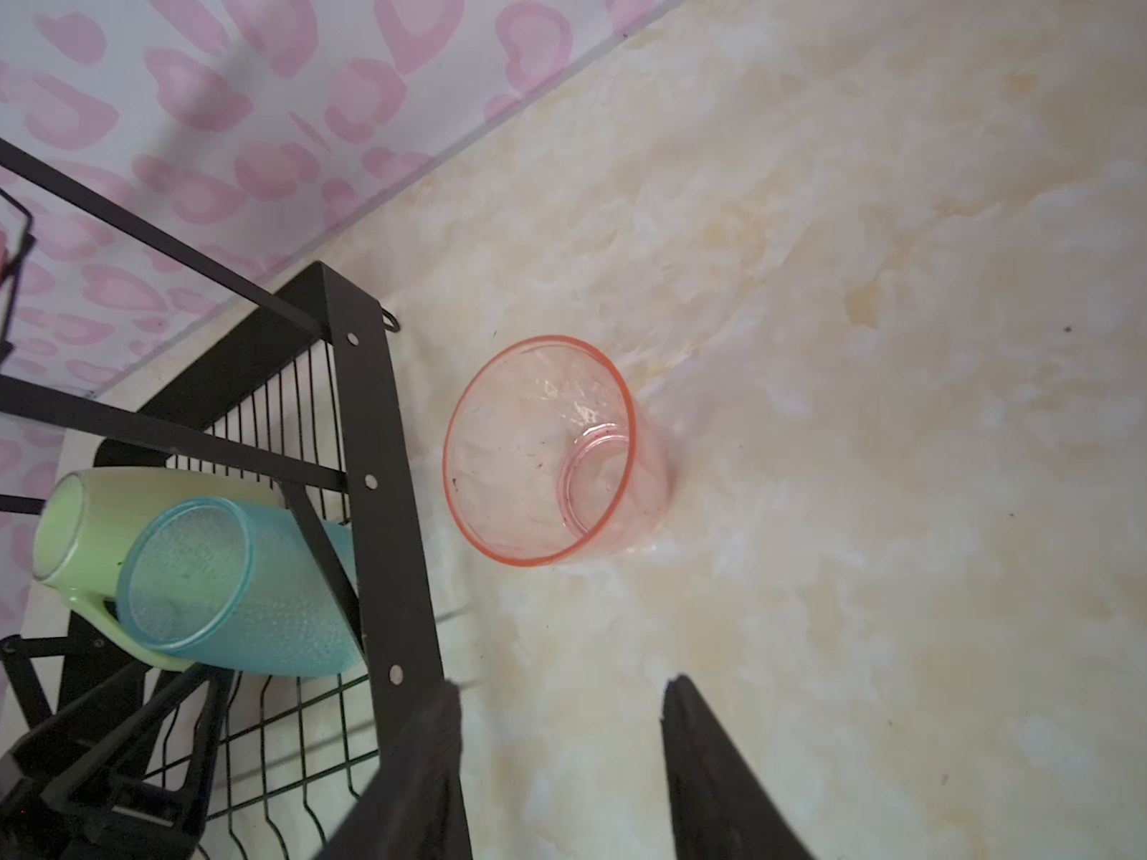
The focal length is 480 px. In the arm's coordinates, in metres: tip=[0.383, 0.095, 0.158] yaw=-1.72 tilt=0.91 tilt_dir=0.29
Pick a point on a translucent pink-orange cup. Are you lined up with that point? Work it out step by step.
Translucent pink-orange cup: at (557, 476)
Where the gripper would land, going straight down: (708, 651)
Offset right in the image ≈ -0.075 m
Offset up in the image ≈ 0.085 m
Image right, in the arm's axes = (cos(yaw), sin(yaw)) = (cos(-1.72), sin(-1.72)) = (-0.149, -0.989)
Image up, in the arm's axes = (-sin(yaw), cos(yaw)) = (0.989, -0.149)
Move = offset right × image right + offset up × image up = -0.075 × (-0.149, -0.989) + 0.085 × (0.989, -0.149) = (0.095, 0.062) m
Goal = tip + move = (0.383, 0.095) + (0.095, 0.062) = (0.478, 0.157) m
Length of the move = √(0.095² + 0.062²) = 0.113 m
Lined up (within 0.02 m)? 0.113 ≥ 0.02, so no
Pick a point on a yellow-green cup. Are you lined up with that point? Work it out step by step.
Yellow-green cup: at (103, 506)
Where the gripper would land, going straight down: (708, 651)
Offset right in the image ≈ -0.286 m
Offset up in the image ≈ 0.068 m
Image right, in the arm's axes = (cos(yaw), sin(yaw)) = (cos(-1.72), sin(-1.72)) = (-0.149, -0.989)
Image up, in the arm's axes = (-sin(yaw), cos(yaw)) = (0.989, -0.149)
Move = offset right × image right + offset up × image up = -0.286 × (-0.149, -0.989) + 0.068 × (0.989, -0.149) = (0.110, 0.273) m
Goal = tip + move = (0.383, 0.095) + (0.110, 0.273) = (0.493, 0.368) m
Length of the move = √(0.110² + 0.273²) = 0.294 m
Lined up (within 0.02 m)? 0.294 ≥ 0.02, so no
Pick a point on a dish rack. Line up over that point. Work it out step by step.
Dish rack: at (289, 353)
Where the gripper would land, going straight down: (708, 651)
Offset right in the image ≈ -0.298 m
Offset up in the image ≈ 0.200 m
Image right, in the arm's axes = (cos(yaw), sin(yaw)) = (cos(-1.72), sin(-1.72)) = (-0.149, -0.989)
Image up, in the arm's axes = (-sin(yaw), cos(yaw)) = (0.989, -0.149)
Move = offset right × image right + offset up × image up = -0.298 × (-0.149, -0.989) + 0.200 × (0.989, -0.149) = (0.242, 0.265) m
Goal = tip + move = (0.383, 0.095) + (0.242, 0.265) = (0.625, 0.360) m
Length of the move = √(0.242² + 0.265²) = 0.359 m
Lined up before moving (within 0.02 m)? 0.359 ≥ 0.02, so no
